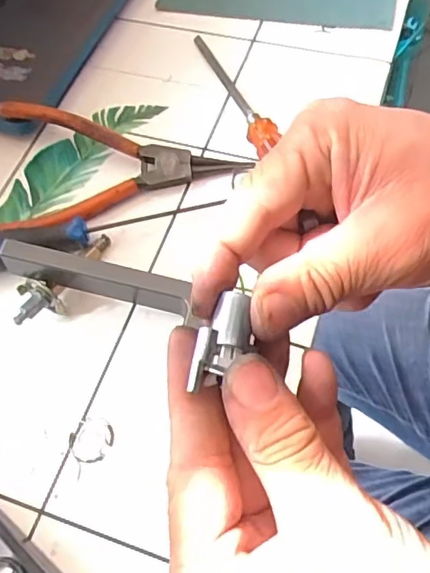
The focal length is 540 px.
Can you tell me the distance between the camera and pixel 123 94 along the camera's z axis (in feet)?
1.310

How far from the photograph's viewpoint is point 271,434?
15.0 centimetres

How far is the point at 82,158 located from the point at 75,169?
0.012m

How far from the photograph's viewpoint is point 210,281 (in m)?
0.171

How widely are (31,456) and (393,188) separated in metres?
0.218

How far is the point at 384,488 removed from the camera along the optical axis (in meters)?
0.451

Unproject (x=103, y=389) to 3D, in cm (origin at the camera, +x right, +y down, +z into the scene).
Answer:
(-6.0, 5.5, 29.3)

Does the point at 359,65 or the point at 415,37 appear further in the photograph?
the point at 415,37

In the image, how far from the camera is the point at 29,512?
0.265 meters

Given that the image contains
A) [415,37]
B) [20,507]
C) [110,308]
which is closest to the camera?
[20,507]

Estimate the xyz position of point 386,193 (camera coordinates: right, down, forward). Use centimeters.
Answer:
(5.5, -3.0, 17.3)

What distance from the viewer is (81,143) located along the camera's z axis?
37.5cm

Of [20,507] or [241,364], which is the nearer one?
[241,364]

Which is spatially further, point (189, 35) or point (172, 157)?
point (189, 35)

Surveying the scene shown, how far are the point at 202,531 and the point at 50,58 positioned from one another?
36.1 cm

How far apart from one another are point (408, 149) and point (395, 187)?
0.043 ft

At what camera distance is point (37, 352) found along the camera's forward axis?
301 millimetres

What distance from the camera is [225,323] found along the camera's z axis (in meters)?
0.167

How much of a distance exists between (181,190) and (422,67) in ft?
4.190

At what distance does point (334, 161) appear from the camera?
17.8 cm

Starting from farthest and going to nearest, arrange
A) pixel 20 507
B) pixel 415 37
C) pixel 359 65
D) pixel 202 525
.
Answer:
pixel 415 37
pixel 359 65
pixel 20 507
pixel 202 525

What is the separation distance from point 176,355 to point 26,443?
0.502ft

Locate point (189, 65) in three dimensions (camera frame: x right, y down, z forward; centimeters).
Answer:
(-1.9, -16.5, 40.2)
